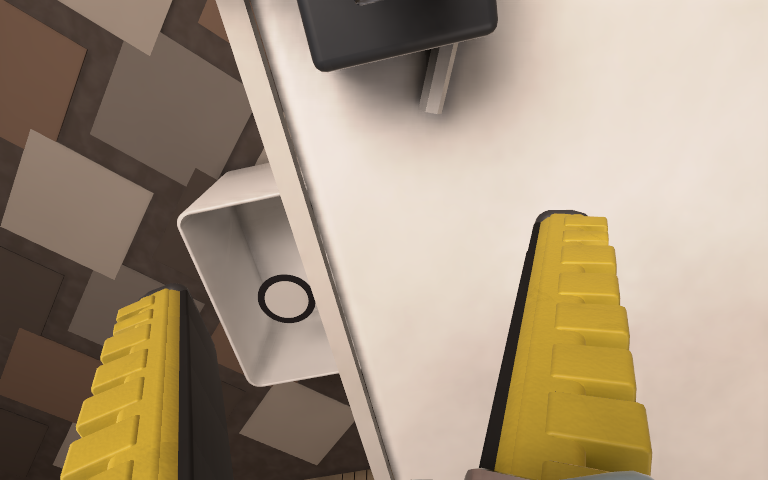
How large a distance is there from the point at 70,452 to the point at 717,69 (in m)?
0.34

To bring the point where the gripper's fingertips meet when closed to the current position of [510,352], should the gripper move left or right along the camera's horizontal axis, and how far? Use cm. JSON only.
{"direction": "right", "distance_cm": 3.0}

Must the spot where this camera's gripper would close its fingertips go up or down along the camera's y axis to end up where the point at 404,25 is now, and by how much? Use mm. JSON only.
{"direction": "up", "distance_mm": 113}

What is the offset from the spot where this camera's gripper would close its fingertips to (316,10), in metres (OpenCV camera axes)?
(-0.024, -0.118, 0.056)

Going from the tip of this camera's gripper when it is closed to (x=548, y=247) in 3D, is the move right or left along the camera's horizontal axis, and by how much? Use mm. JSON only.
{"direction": "right", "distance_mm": 48}

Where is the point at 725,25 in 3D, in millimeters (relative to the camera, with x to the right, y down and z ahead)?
(195, -123, 248)

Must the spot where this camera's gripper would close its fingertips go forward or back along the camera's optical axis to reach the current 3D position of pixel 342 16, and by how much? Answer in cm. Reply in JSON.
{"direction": "forward", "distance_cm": 5.7}

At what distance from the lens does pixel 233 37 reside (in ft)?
0.81

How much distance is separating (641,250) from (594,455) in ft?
0.96

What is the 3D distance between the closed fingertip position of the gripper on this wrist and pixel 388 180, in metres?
0.15

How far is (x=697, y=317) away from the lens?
33.5 centimetres

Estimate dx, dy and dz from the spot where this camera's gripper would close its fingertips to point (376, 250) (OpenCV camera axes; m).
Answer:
(0.001, -0.008, 0.166)

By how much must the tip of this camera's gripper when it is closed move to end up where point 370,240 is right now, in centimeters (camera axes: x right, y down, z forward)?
(-0.3, -1.5, 16.2)

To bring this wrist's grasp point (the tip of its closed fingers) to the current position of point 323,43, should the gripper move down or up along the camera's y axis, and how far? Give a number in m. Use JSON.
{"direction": "up", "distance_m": 0.106}

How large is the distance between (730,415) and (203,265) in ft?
2.80

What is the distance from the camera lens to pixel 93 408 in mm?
88

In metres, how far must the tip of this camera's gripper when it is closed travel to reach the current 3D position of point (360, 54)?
0.12

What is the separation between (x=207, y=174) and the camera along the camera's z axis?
3.524ft

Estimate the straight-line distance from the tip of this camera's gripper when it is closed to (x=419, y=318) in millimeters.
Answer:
199

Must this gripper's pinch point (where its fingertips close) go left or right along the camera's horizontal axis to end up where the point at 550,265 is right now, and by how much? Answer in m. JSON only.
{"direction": "right", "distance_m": 0.045}
